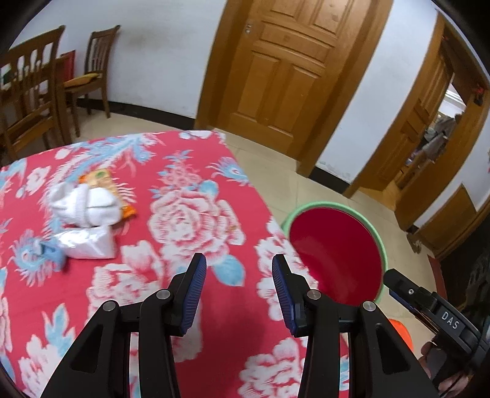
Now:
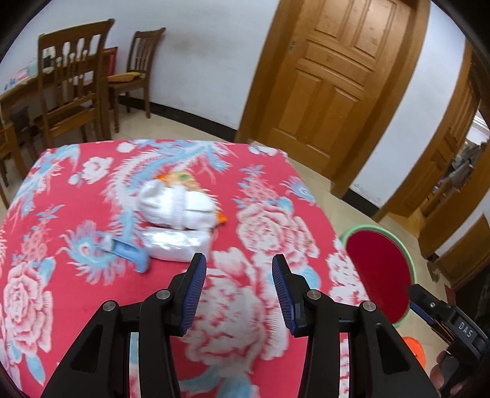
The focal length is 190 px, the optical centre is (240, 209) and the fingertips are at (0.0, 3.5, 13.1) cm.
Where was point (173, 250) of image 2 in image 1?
[79, 248]
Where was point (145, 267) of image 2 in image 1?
[59, 267]
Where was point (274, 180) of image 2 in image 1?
[201, 163]
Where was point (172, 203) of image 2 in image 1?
[76, 203]
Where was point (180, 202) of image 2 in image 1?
[82, 201]
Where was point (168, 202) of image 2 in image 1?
[73, 203]
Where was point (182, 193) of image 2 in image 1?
[84, 192]
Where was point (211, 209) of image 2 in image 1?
[113, 203]
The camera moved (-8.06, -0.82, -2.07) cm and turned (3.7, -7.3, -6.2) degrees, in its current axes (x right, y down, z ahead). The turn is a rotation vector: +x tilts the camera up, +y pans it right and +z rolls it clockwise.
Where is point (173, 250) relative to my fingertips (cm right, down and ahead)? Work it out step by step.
Same point in image 1: (79, 248)
Lens distortion: too large to triangulate
Estimated depth ≈ 17.2 cm
Right of the camera ≈ -6.5 cm
Down from the camera ≈ 4.0 cm
Offset = (right, down, depth) - fingertips = (-6.5, 4.0, 17.2) - (0.0, 3.5, 13.1) = (-6.5, 0.5, 4.1) cm
Would the fingertips close on that exact spot? no
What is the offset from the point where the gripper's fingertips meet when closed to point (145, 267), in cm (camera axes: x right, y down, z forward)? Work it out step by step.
Same point in image 1: (59, 267)
Lens distortion: too large to triangulate
Estimated depth ≈ 15.7 cm
Right of the camera ≈ -9.1 cm
Down from the camera ≈ 5.5 cm
Offset = (right, down, depth) - fingertips = (-9.1, 5.5, 15.7) - (0.0, 3.5, 13.1) = (-9.1, 2.0, 2.6) cm
Would the fingertips close on that exact spot? no
